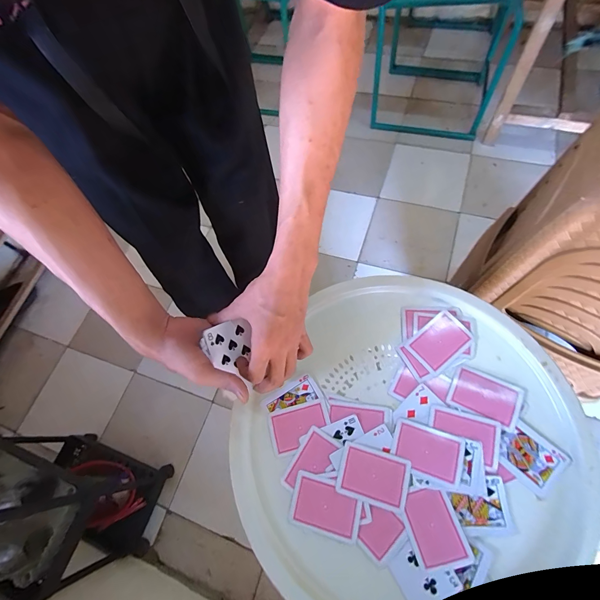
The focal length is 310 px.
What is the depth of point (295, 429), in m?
0.436
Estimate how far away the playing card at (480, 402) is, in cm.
42.8
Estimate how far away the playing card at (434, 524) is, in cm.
37.3
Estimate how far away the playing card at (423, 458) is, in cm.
40.6
